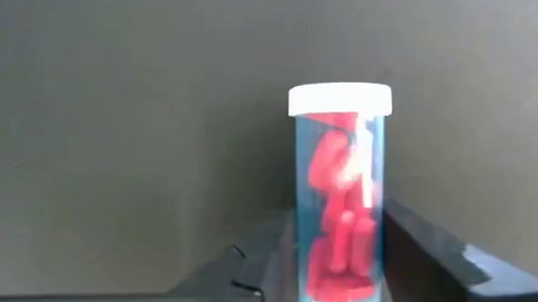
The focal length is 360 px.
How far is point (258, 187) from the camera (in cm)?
11.0
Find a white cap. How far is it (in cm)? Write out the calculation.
Pixel: (320, 97)
Opposite edges: (289, 99), (391, 99)
Size in pixels = 391 − 289 = 102 px
Actual size ≈ 2.6 cm
Distance from the camera = focal length × actual size / size in pixels = 360 × 2.6 / 102 = 9.2 cm
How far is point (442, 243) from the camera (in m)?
0.075
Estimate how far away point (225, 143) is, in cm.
10.9
